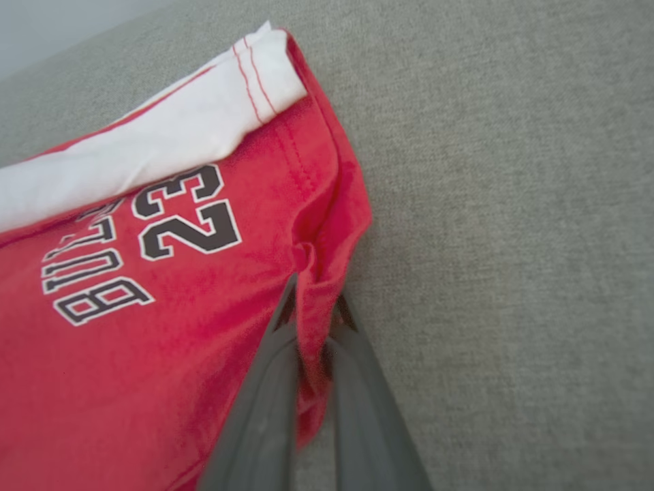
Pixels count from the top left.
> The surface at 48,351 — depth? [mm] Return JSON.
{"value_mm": 100}
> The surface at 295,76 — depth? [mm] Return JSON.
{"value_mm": 100}
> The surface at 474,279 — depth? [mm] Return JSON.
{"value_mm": 90}
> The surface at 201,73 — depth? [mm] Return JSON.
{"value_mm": 111}
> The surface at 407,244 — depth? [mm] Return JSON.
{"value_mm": 97}
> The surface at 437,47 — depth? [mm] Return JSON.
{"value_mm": 116}
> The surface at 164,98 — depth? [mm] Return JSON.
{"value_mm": 114}
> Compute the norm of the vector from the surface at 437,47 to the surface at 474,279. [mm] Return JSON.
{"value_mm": 83}
